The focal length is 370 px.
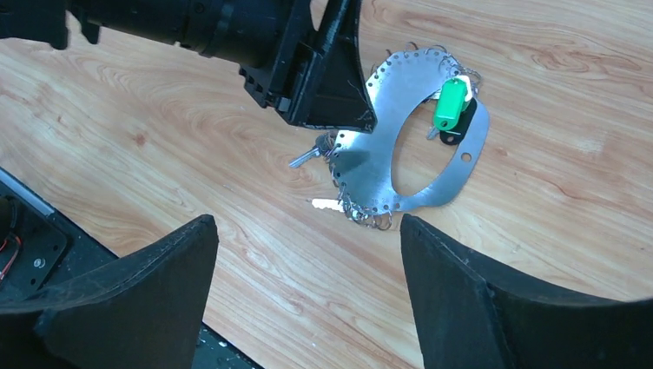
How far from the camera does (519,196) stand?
314mm

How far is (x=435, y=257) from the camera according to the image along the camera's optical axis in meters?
0.107

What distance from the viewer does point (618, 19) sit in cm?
33.9

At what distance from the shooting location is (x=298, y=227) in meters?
0.344

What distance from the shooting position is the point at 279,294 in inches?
13.00

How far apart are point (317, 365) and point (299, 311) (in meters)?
0.045

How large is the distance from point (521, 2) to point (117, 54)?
1.515 feet

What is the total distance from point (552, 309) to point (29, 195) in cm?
52.7

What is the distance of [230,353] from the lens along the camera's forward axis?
323mm

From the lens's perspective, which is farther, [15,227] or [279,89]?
[15,227]

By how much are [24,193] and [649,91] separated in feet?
2.092

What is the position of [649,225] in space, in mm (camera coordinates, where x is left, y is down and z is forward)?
(-243, 31, 290)

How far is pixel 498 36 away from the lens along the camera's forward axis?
0.357 metres

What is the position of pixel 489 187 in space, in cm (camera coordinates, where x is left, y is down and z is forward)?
(-13.7, 0.3, 32.0)

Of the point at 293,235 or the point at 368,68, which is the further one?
the point at 368,68

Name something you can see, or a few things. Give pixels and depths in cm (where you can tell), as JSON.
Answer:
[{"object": "black rail", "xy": [227, 363], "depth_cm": 32.1}, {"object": "keyring", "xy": [379, 150]}, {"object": "keys", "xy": [450, 102], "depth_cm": 33.3}]

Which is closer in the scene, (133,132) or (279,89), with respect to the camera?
(279,89)

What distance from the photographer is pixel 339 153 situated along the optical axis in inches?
13.75
